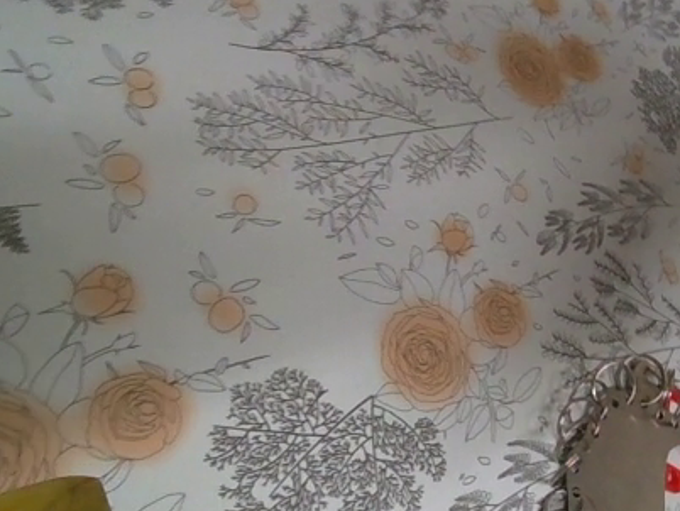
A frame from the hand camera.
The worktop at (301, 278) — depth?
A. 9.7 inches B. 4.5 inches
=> A. 9.7 inches
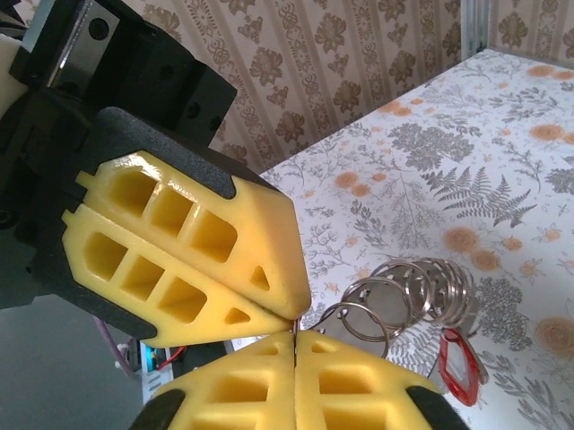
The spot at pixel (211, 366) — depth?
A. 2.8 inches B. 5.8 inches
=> A. 2.8 inches
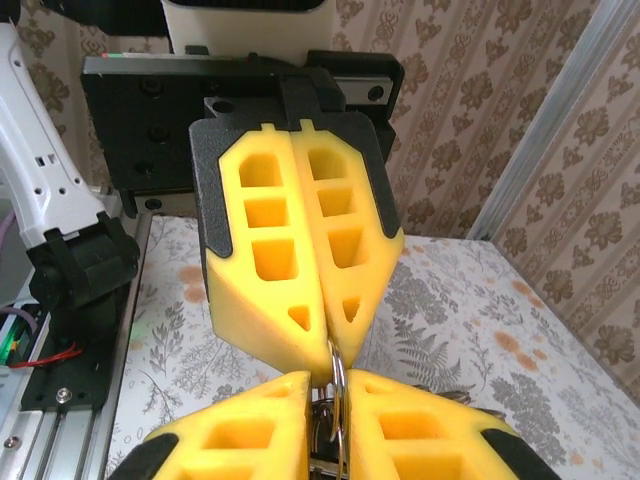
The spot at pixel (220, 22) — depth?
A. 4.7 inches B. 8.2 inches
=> A. 4.7 inches
